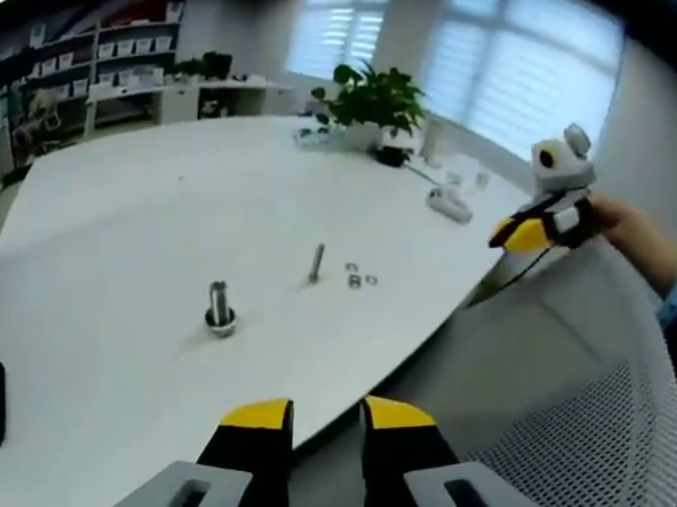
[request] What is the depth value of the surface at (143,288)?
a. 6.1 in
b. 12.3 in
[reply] b
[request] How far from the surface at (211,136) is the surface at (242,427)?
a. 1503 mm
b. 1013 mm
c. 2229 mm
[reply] b
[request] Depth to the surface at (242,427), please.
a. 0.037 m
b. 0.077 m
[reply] b
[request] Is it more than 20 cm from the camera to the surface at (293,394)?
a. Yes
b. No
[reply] a
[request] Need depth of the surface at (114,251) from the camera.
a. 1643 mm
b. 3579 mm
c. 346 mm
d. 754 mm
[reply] c
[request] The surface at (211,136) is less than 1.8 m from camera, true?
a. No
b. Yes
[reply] b
